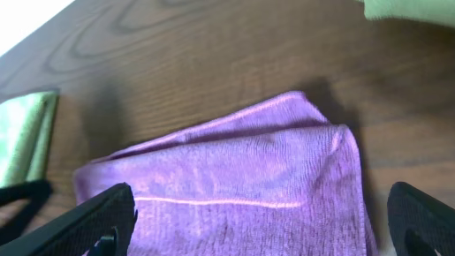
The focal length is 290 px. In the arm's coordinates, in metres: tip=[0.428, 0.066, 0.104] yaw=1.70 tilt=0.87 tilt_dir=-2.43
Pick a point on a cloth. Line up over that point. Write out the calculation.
Cloth: at (245, 182)
Spot straight below the gripper: (347, 193)
Error right in the image ≈ -0.075 m
Error up in the image ≈ 0.007 m
Image right, in the arm's axes = (cos(yaw), sin(yaw)) = (cos(1.70), sin(1.70)) = (-0.129, 0.992)
Image up, in the arm's axes = (-sin(yaw), cos(yaw)) = (-0.992, -0.129)
Move = error right × image right + error up × image up = -0.075 × (-0.129, 0.992) + 0.007 × (-0.992, -0.129) = (0.003, -0.075) m
Target = tip + move = (0.428, 0.066) + (0.003, -0.075) = (0.431, -0.009) m
Distance to move = √(0.003² + (-0.075)²) = 0.075 m
Lined up before moving (within 0.02 m)? 0.075 ≥ 0.02, so no
